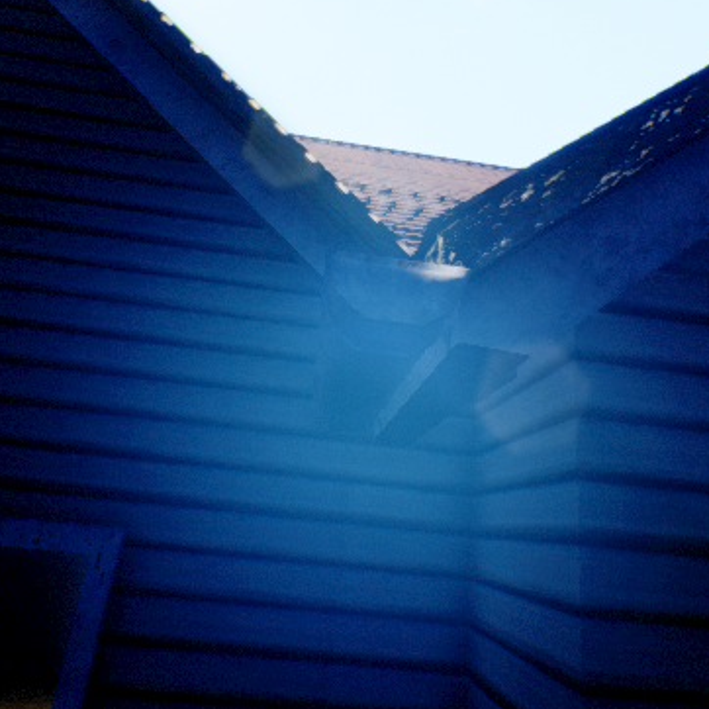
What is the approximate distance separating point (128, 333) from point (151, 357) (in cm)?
16

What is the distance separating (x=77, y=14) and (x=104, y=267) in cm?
123

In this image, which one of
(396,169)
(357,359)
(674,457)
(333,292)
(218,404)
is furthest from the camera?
(396,169)

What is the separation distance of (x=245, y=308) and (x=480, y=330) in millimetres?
1892

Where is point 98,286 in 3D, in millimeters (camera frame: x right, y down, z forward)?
(-1187, -339, 2986)

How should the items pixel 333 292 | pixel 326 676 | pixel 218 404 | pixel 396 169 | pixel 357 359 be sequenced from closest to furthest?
pixel 333 292 → pixel 357 359 → pixel 326 676 → pixel 218 404 → pixel 396 169

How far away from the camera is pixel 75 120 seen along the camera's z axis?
3182 millimetres

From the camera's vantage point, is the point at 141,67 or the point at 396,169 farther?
the point at 396,169

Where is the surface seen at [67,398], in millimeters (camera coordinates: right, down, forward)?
(-1235, 162, 2862)

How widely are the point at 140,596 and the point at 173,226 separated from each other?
1.61 metres

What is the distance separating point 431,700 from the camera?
106 inches

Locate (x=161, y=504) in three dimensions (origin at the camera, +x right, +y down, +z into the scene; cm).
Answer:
(-79, 59, 279)

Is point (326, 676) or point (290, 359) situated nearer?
point (326, 676)

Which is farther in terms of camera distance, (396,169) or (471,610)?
(396,169)

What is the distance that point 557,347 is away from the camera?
1995mm

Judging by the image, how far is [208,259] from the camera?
306 cm

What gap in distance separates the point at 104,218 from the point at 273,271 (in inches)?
33.9

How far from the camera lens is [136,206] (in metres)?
3.09

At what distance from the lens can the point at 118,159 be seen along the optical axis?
10.3 ft

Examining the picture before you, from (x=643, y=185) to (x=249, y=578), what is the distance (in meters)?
2.16

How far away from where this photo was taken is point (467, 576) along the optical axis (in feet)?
9.20

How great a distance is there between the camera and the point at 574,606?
173cm

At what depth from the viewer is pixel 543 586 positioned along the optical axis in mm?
1960
